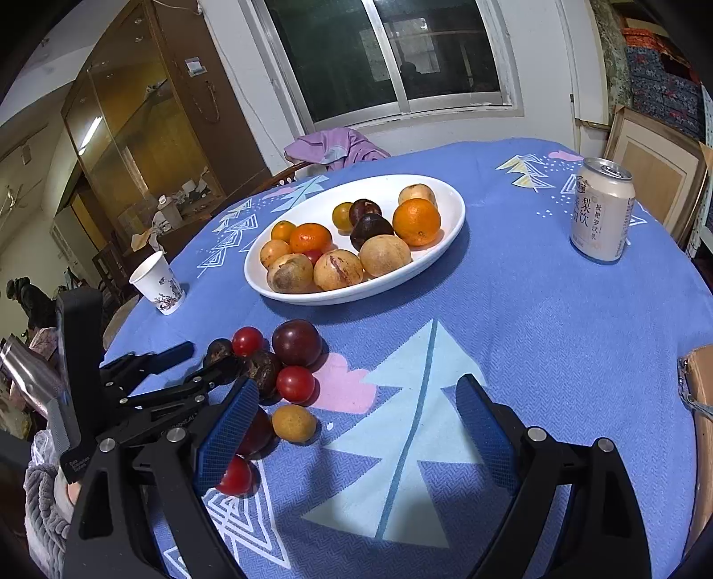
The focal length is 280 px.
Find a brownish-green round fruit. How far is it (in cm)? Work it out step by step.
Position in the image: (382, 254)
Edges: (361, 263), (406, 243)
Span in the image = √((406 - 361)² + (263 - 243)²) = 49 px
Physical span ≈ 4.2 cm
Distance from the camera = focal length · physical span / span in the image = 280 · 4.2 / 49 = 24.0 cm
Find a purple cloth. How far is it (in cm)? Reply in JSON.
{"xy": [340, 147], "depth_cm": 97.3}
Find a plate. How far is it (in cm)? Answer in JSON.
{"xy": [382, 189], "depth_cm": 36.9}
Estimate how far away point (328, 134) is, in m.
0.987
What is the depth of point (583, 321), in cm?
16.0
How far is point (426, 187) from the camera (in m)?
0.292
